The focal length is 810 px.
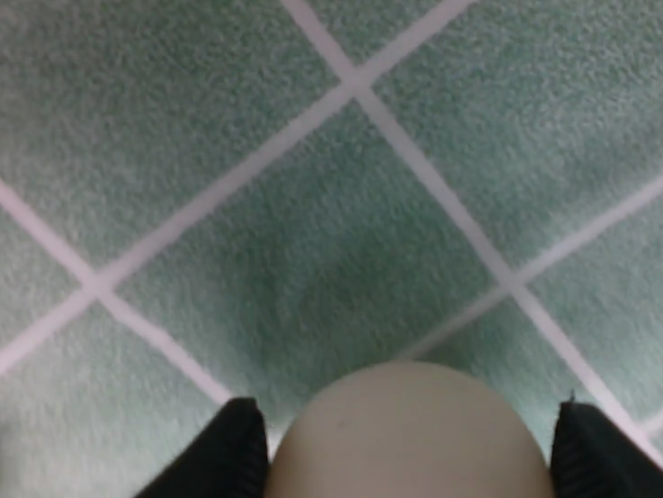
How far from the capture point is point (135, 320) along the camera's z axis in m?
0.120

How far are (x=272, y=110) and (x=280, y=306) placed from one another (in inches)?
1.14

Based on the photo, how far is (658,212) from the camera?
116 millimetres

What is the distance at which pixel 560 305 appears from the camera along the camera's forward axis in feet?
0.398

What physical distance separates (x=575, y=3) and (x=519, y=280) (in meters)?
0.040

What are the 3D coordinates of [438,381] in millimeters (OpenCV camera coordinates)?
(15, 18, 110)

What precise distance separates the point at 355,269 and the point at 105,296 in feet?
0.117

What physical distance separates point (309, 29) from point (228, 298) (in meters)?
0.040

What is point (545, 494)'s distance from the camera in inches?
4.00

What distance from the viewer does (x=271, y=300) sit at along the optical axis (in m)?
0.119

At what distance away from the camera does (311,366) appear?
124mm

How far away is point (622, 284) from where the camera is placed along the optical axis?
0.395 ft

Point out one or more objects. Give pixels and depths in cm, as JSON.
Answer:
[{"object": "green coffee tablecloth", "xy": [443, 106], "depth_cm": 11.0}, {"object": "ball", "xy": [407, 475], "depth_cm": 9.7}, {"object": "green cloth", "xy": [344, 285], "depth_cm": 11.9}]

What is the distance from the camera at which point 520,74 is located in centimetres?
10.8

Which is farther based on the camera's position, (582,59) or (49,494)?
(49,494)

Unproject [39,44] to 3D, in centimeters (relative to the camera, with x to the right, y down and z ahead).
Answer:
(-3.6, -2.6, 10.6)

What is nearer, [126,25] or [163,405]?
[126,25]
